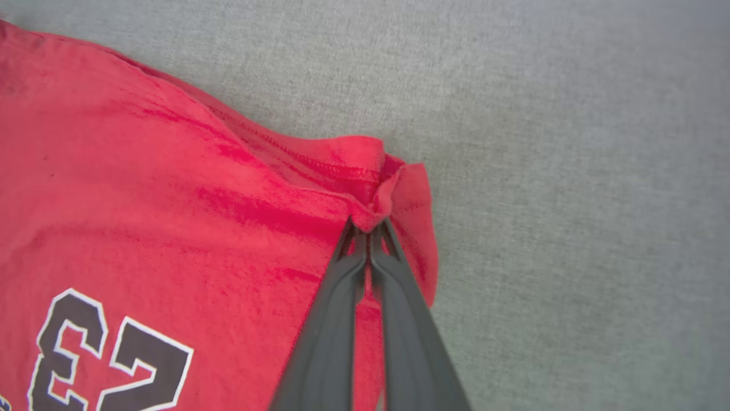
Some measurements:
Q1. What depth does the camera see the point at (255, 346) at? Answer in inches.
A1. 5.4

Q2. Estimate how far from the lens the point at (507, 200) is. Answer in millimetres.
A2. 134

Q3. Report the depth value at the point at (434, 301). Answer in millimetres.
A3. 131

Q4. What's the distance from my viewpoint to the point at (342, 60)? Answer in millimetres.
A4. 153

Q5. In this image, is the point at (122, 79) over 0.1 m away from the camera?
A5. yes

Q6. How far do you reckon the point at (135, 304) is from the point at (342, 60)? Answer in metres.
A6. 0.174

